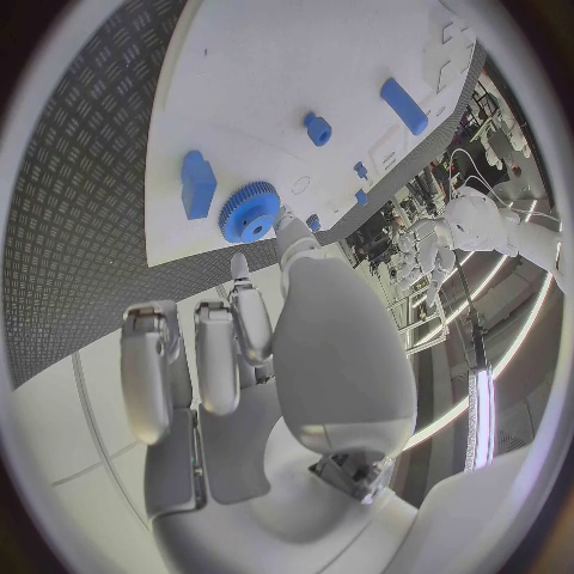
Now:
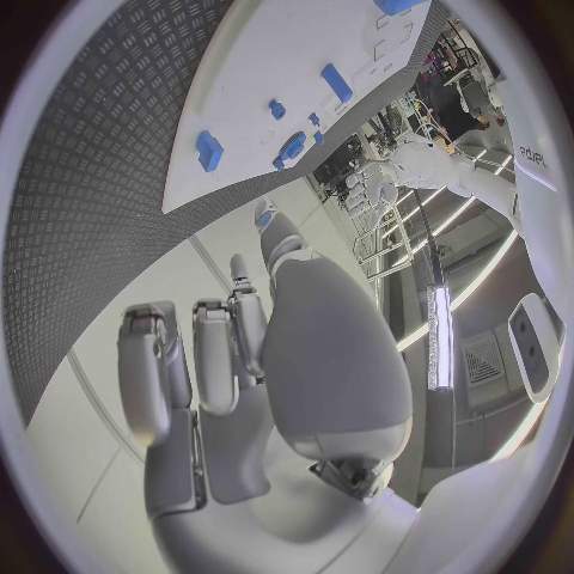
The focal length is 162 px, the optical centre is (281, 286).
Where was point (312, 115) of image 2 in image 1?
[358, 165]
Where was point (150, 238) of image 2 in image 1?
[144, 284]
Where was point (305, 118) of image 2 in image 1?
[350, 168]
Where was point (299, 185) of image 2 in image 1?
[331, 250]
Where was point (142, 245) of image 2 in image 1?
[135, 290]
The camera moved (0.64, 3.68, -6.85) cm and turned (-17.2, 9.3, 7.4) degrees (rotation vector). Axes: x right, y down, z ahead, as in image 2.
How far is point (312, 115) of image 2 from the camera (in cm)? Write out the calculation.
Same point in image 1: (358, 165)
Lens distortion: too large to triangulate
Estimated depth ~ 21.9 cm
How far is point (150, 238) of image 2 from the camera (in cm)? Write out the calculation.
Same point in image 1: (144, 284)
Lens distortion: too large to triangulate
Estimated depth ~ 19.1 cm
